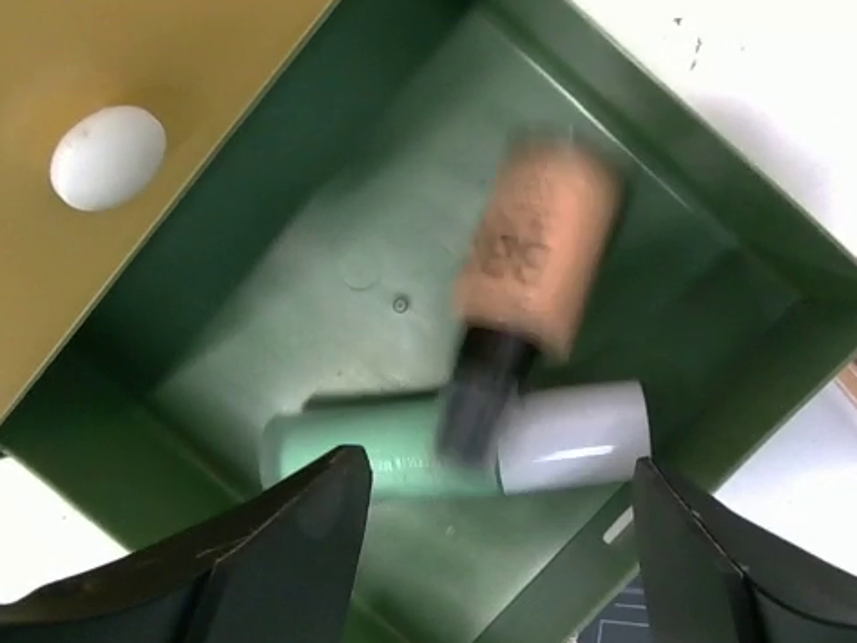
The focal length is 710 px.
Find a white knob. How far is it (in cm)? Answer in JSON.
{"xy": [105, 153], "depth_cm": 12.1}
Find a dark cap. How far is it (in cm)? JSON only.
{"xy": [484, 386], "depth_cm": 19.5}
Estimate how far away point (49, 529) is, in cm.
25.5
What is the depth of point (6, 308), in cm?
14.0
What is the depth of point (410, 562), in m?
0.247
